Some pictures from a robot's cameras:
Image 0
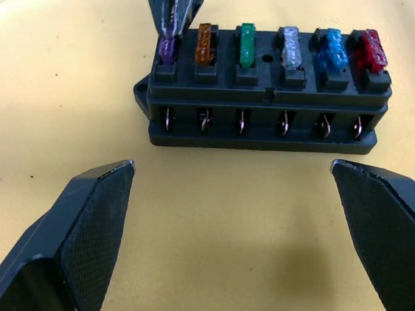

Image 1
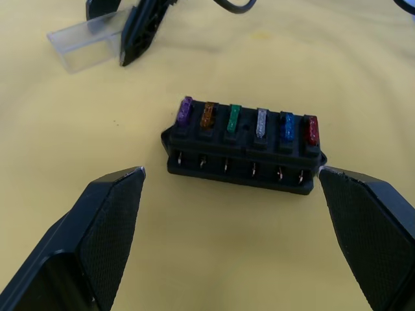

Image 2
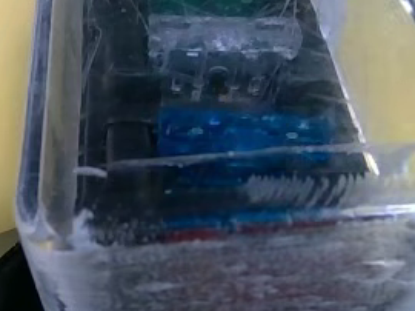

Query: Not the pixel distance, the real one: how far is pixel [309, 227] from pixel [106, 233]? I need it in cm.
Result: Around 1.9 centimeters.
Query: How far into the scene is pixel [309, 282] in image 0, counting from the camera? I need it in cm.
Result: Around 9.7 centimeters.
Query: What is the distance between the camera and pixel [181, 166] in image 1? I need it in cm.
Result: Around 16.3 centimeters.
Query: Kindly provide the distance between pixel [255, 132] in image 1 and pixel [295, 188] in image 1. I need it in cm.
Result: Around 4.3 centimeters.
